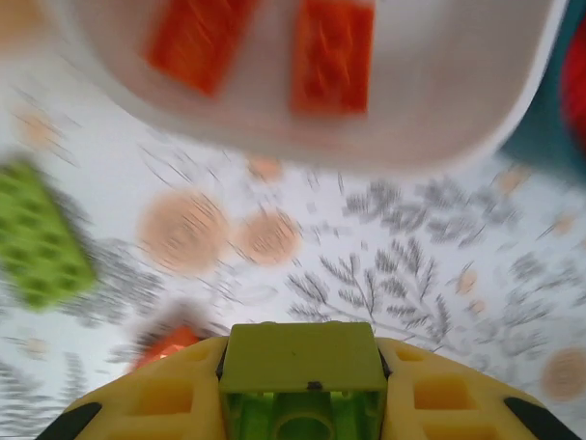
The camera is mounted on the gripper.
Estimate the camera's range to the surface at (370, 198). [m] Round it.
approximately 0.20 m
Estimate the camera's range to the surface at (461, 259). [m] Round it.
approximately 0.21 m
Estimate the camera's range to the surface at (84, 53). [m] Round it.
approximately 0.16 m
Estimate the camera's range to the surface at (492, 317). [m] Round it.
approximately 0.23 m
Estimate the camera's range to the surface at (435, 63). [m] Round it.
approximately 0.18 m
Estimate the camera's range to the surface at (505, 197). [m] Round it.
approximately 0.21 m
